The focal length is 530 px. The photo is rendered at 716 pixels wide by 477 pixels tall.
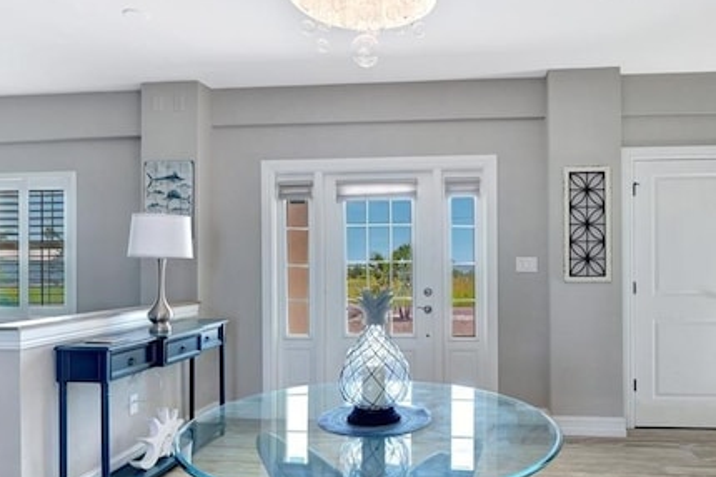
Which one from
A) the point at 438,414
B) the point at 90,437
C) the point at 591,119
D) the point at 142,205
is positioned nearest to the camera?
the point at 438,414

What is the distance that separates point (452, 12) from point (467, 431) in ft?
7.46

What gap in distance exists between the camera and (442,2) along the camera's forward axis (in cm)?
287

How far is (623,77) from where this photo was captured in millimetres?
3800

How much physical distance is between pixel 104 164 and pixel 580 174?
12.5 feet

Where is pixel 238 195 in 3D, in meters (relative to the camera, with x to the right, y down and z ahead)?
(-0.93, -0.33, 4.40)

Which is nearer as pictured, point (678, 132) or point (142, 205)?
point (678, 132)

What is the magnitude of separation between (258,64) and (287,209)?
3.64ft

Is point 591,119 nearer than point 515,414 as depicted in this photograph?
No

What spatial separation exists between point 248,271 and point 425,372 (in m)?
1.61

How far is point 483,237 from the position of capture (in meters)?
4.00

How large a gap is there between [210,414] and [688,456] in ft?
9.61

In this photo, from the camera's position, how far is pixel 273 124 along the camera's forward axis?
4.36 metres

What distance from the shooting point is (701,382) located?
362 cm

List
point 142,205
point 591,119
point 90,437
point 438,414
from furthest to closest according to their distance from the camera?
point 142,205, point 591,119, point 90,437, point 438,414

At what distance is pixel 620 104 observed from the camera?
3727 mm

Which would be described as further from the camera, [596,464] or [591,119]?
[591,119]

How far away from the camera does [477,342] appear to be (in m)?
3.99

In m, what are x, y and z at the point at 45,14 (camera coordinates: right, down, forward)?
(-1.72, -1.24, 3.23)

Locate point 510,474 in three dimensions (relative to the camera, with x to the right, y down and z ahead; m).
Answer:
(0.42, 0.64, 1.38)

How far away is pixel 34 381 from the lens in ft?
8.64

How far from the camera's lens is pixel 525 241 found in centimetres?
393

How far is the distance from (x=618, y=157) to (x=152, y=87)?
3.55 metres
